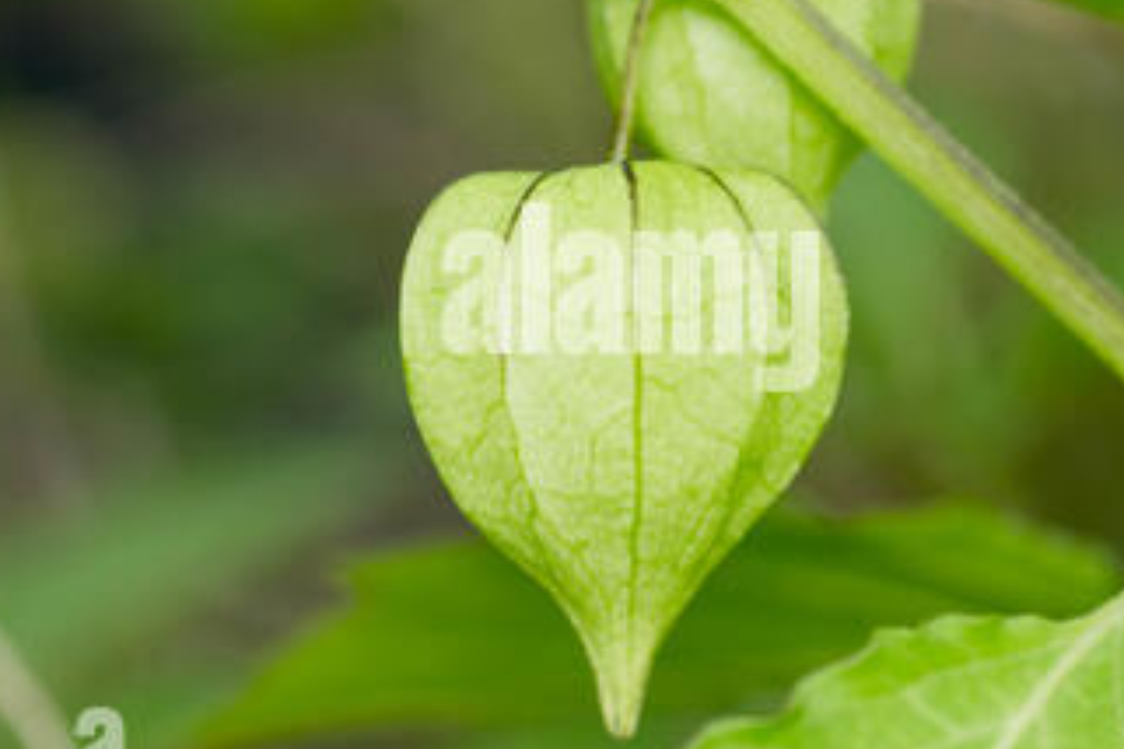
**How wide is the unripe cape gooseberry at (x=618, y=379) where the fingers would close on it in cm? Answer in a sentence.**
It's about 2.6 cm across.

**What depth does the camera see the unripe cape gooseberry at (x=618, y=379) at in cm? Tell me briefly.**
Roughly 20.1 cm.

